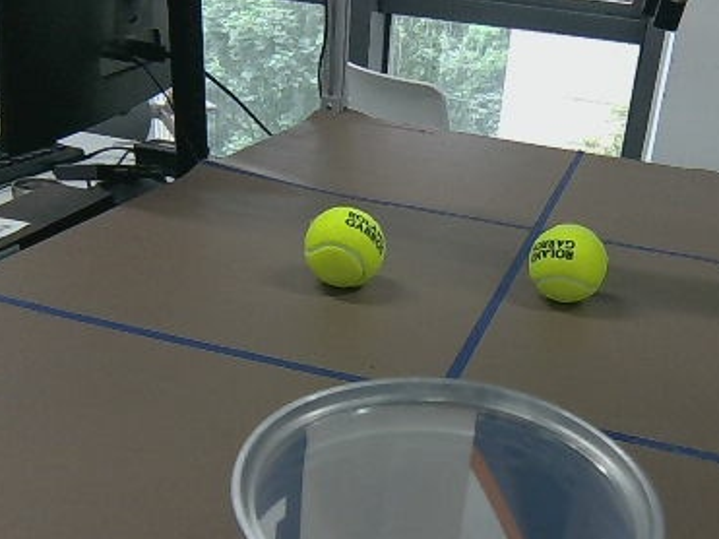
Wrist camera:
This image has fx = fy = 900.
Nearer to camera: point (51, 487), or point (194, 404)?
The closer one is point (51, 487).
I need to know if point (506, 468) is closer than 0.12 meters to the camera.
no
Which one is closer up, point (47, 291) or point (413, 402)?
Point (413, 402) is in front.
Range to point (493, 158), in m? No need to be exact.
1.23 meters, roughly.
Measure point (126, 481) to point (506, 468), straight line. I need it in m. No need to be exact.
Just about 0.36 meters.
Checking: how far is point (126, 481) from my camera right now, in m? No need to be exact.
0.51 meters, roughly.
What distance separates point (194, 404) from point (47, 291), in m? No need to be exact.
Roughly 0.22 meters.
